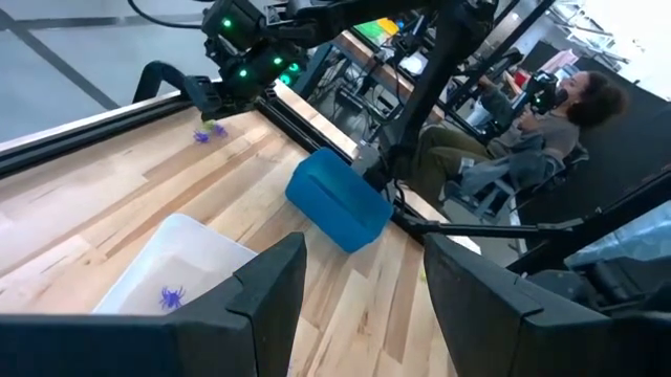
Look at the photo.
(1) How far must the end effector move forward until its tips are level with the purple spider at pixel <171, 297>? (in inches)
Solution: 8.7in
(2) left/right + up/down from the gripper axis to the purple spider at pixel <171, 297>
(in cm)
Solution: 19.9cm to the left, then 18.8cm down
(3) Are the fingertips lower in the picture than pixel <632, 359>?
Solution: no
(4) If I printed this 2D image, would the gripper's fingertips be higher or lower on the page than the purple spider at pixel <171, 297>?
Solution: higher
